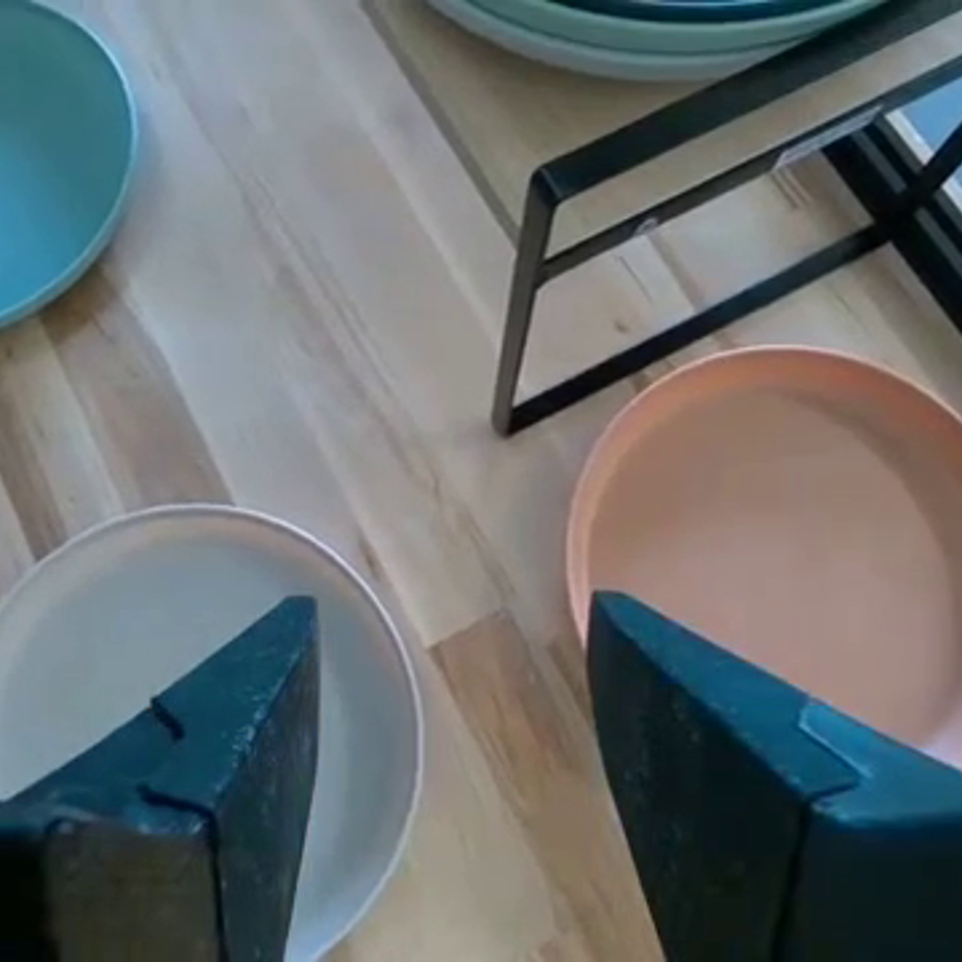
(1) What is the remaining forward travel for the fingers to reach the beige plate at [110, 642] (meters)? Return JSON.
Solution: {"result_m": 0.220}
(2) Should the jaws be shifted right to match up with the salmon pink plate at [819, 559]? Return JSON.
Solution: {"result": true}
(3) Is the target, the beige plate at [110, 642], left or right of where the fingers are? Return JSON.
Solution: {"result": "left"}
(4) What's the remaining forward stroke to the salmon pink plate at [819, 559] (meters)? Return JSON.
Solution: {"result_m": 0.230}
